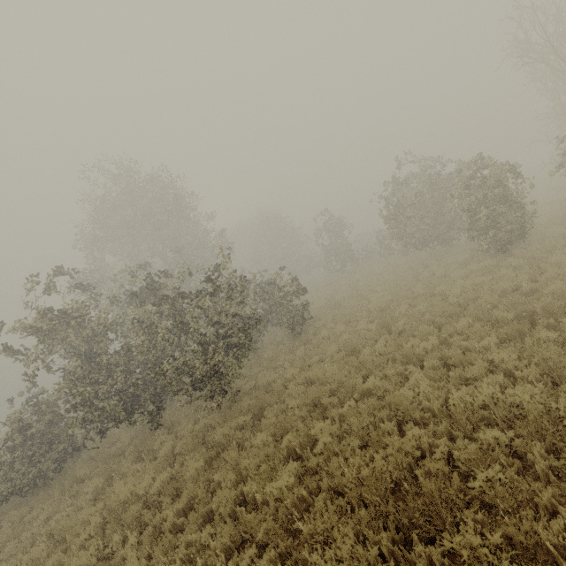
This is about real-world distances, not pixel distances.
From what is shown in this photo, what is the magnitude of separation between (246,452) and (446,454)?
454 cm

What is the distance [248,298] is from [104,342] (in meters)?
7.52

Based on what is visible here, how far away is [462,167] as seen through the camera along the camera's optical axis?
16.6 m

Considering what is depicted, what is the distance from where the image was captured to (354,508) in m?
4.95

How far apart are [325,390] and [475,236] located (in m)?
10.9

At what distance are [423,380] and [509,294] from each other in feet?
17.9

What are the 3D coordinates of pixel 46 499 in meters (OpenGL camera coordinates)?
(-8.44, -7.72, -10.10)

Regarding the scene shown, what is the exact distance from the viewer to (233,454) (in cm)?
689

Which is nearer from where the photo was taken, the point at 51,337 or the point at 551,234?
the point at 51,337

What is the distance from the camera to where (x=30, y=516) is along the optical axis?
30.9 ft

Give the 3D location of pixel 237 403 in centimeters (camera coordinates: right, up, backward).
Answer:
(-182, -484, -1134)

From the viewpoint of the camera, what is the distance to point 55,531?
7914 millimetres

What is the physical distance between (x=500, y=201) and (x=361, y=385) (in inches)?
451

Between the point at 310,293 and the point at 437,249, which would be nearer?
the point at 437,249

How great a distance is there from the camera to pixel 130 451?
1028 centimetres

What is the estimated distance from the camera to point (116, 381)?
1134cm

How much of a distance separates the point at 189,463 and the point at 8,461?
825cm

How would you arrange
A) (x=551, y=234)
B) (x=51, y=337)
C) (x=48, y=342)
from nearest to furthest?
(x=48, y=342) < (x=51, y=337) < (x=551, y=234)

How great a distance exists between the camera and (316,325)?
15.9m

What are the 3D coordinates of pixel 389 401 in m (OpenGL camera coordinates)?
(2.45, -2.74, -6.52)

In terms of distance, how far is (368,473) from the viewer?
4.67 metres

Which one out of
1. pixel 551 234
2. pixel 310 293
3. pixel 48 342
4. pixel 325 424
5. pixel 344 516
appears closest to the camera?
pixel 344 516
